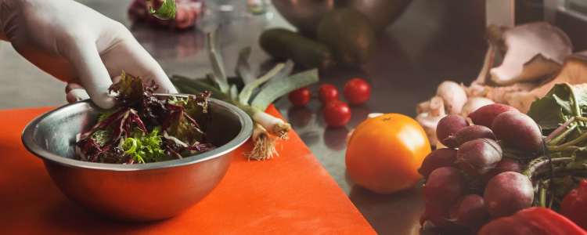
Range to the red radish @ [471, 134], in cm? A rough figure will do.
about 69 centimeters

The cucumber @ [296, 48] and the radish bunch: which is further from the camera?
the cucumber

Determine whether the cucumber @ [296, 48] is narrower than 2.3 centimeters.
no

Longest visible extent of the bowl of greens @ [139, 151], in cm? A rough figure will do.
about 18 centimeters

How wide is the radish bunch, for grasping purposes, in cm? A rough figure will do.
about 11 centimeters

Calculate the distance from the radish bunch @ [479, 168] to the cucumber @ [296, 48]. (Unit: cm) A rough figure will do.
about 62 centimeters

